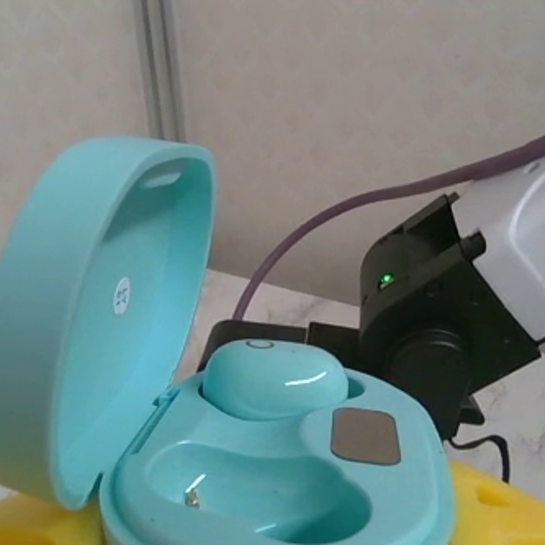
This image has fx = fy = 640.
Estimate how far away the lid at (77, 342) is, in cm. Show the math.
Real size ≈ 3.6 cm
Opposite edges: (27, 494), (145, 140)
Size in pixels = sqrt((145 - 27)^2 + (494 - 140)^2) = 373 px
Distance from the camera = focal length * real size / size in pixels = 640 * 3.6 / 373 = 6.2 cm
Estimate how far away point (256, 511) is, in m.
0.072
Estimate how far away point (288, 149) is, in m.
0.786
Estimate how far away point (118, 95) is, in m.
0.767
